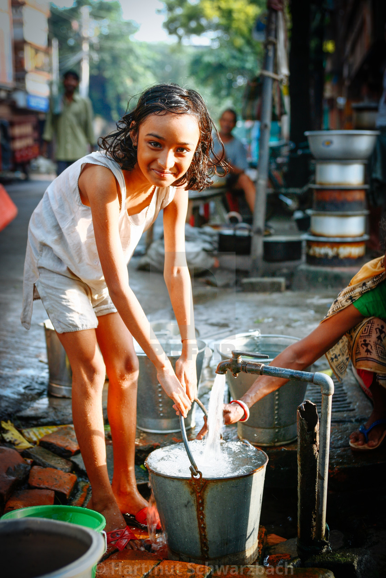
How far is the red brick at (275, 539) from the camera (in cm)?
217.2
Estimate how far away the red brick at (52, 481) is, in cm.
232.8
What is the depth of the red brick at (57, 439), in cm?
264.8
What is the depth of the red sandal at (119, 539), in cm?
193.5
